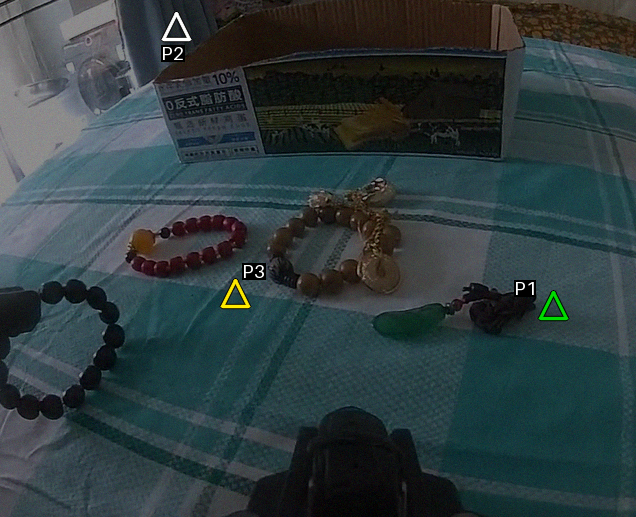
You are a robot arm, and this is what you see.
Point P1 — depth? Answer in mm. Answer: 187
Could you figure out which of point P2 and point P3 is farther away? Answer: point P2
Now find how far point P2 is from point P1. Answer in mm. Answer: 1977
